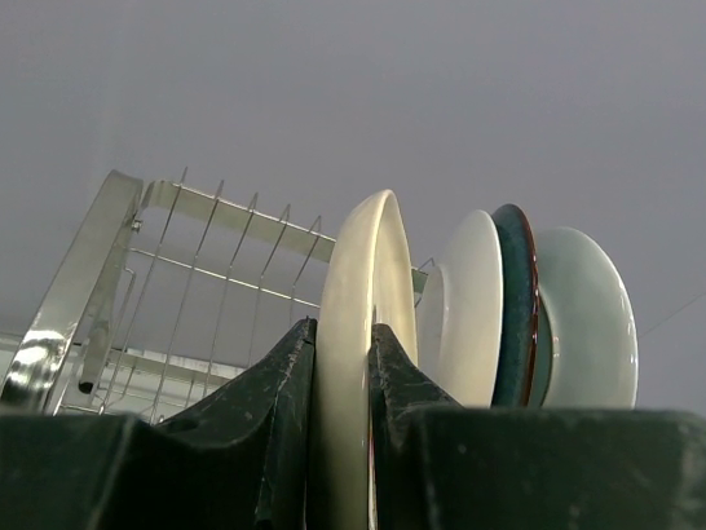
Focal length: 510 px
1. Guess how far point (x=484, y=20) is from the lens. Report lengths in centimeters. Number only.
44.4
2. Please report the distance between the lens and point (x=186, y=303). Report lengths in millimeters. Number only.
644
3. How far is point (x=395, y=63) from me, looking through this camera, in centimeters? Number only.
46.4
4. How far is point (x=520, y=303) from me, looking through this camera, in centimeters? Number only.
29.0
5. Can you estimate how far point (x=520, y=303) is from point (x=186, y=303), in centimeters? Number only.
46.9
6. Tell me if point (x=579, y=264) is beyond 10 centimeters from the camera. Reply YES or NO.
YES.
